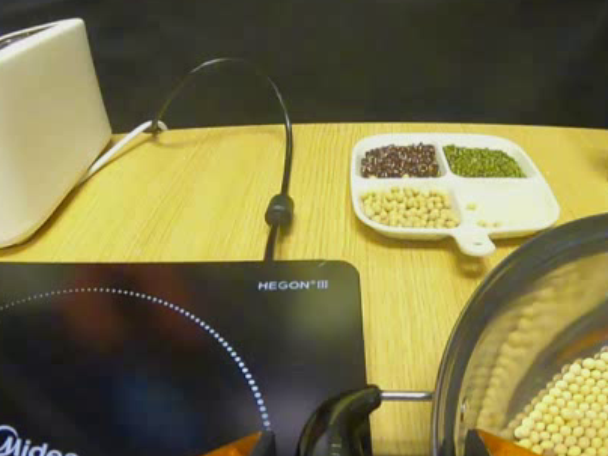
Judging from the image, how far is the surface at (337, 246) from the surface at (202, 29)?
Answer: 0.367 metres
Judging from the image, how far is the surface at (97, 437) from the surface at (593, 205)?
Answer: 0.365 metres
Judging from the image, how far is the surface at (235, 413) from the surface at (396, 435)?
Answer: 0.071 metres
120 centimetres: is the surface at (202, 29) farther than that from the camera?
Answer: no
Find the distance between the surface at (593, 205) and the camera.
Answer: 0.324 metres
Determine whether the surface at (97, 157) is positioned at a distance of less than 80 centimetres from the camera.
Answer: yes
